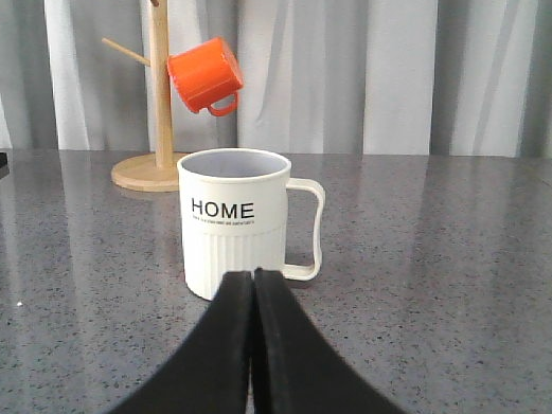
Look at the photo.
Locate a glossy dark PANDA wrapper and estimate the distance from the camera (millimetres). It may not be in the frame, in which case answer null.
null
How much distance separates the camera from point (89, 354)?
Point (89, 354) sits about 325 mm away.
Range to point (473, 392)?
That's 303 mm.
Find any cup. Give the pixel, then the depth in millimetres. It may not be in the frame, in which case answer null.
(232, 221), 350 mm
